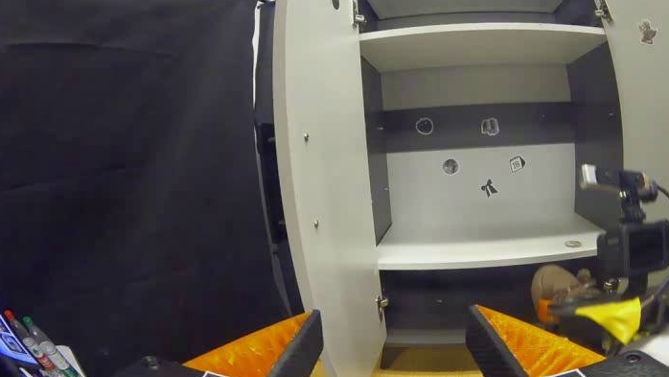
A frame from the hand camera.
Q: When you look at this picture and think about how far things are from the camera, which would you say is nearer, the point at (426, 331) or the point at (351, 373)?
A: the point at (351, 373)
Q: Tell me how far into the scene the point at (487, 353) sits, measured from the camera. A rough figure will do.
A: around 103 millimetres
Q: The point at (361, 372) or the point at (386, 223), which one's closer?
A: the point at (361, 372)
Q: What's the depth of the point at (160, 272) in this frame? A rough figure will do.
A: around 788 millimetres
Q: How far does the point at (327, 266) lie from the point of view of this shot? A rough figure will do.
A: around 328 millimetres
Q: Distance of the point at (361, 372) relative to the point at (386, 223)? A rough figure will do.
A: around 408 millimetres
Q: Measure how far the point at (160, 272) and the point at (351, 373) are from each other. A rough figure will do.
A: around 701 millimetres
